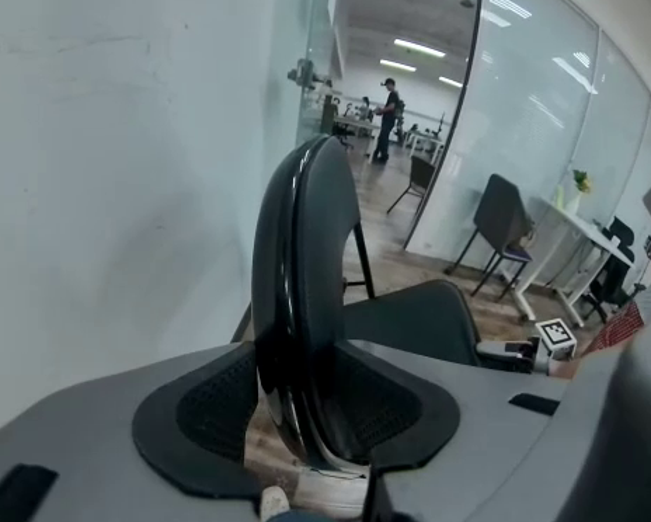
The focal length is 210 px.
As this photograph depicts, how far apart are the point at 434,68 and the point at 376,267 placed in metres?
5.65

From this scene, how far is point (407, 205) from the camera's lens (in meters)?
2.65

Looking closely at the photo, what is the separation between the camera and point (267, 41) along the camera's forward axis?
39.3 cm

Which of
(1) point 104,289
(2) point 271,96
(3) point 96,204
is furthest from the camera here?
(2) point 271,96

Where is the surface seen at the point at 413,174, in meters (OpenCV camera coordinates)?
(0.891, -0.833, 1.980)

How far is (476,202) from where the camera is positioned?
4.873ft

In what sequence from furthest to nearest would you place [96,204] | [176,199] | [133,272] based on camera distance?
[176,199]
[133,272]
[96,204]

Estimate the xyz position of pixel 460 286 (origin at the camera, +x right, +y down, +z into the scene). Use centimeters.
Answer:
(106.6, 21.7, 158.9)

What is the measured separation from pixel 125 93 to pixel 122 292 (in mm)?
268

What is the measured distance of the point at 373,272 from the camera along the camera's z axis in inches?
58.65

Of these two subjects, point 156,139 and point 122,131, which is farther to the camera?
point 156,139

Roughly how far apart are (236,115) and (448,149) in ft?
4.70

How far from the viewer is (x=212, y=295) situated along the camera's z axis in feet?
1.76

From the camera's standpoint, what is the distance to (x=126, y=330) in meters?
0.24

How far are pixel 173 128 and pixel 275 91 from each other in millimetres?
504

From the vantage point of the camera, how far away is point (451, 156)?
4.264 feet

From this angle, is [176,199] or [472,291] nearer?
[176,199]

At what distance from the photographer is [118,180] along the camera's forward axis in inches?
6.72

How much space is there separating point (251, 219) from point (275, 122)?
372mm

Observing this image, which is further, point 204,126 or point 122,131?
point 204,126

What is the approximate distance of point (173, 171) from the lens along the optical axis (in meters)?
0.27

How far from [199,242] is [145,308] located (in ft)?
0.60

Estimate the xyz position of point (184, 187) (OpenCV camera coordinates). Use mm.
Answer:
(-245, -128, 307)
